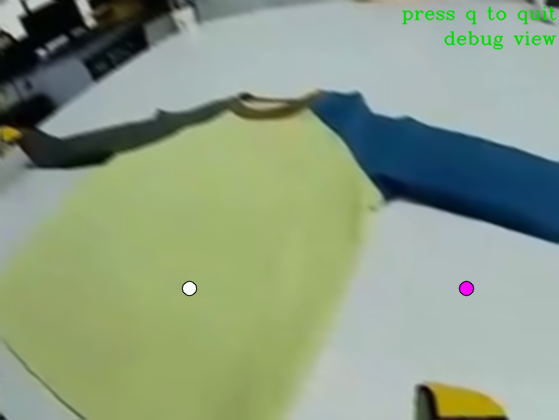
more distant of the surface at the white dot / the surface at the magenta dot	the surface at the white dot
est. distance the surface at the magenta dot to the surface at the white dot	8.1 inches
